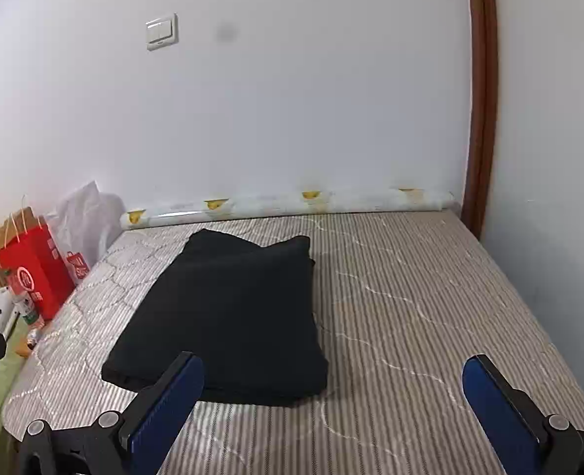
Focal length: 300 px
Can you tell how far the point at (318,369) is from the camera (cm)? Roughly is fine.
32 cm
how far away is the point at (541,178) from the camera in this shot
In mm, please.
479 mm
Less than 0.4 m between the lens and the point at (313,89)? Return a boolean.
false
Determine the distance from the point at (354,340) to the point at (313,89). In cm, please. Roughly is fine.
62 cm
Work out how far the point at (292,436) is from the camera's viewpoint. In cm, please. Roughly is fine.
27 cm
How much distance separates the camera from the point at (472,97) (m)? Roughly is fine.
0.70 m
